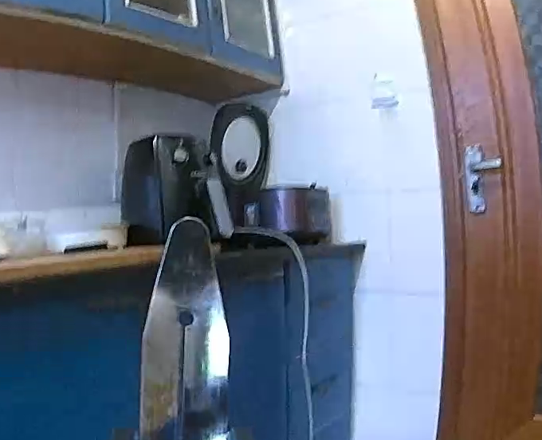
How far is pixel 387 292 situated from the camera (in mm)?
1439

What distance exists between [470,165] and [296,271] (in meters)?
0.574

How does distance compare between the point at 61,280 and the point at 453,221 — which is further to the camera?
the point at 453,221

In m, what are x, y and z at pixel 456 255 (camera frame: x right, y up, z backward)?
(0.519, -0.079, -1.296)

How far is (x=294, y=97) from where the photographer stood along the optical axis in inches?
63.36

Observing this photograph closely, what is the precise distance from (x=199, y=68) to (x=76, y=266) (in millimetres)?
869

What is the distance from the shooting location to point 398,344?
1.411 meters

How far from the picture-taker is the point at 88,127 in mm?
1310

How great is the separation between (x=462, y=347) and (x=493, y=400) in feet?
0.586

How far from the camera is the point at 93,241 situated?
3.280ft

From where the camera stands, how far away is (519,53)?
3.883 feet

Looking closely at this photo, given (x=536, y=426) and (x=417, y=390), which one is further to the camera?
(x=417, y=390)

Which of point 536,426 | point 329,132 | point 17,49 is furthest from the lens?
point 329,132

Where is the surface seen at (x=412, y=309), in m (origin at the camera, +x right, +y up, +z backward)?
(0.424, -0.248, -1.393)

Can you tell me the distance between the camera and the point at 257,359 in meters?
1.056

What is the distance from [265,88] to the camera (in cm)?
160.0

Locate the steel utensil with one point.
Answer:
(184,403)

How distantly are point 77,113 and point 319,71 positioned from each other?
0.765m
